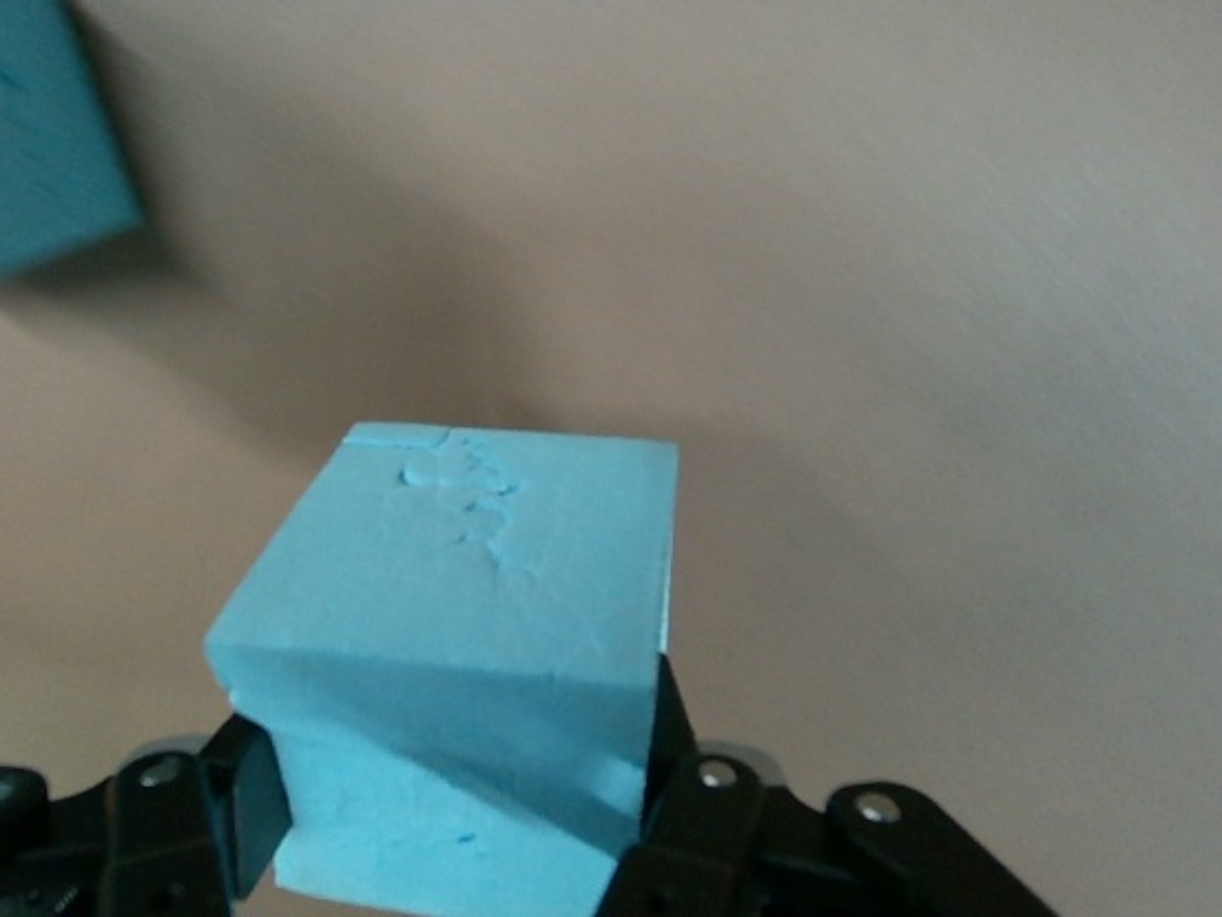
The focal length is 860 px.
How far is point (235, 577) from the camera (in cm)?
26.1
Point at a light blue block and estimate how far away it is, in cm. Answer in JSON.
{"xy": [443, 639], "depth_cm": 11.4}
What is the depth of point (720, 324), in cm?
20.9
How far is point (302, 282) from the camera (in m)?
0.219
